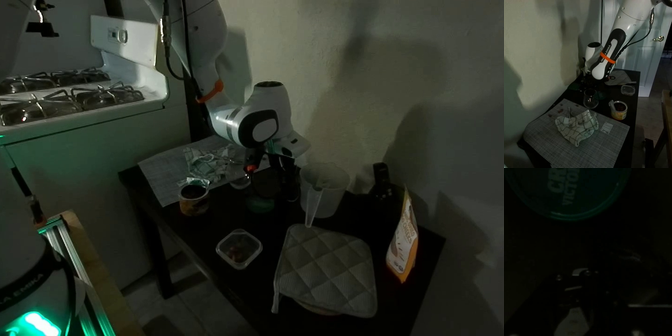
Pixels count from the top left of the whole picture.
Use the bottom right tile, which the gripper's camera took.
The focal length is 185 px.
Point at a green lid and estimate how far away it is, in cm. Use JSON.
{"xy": [568, 187], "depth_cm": 13.6}
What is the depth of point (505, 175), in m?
0.126
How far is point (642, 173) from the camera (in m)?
0.135
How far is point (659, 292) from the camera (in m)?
0.138
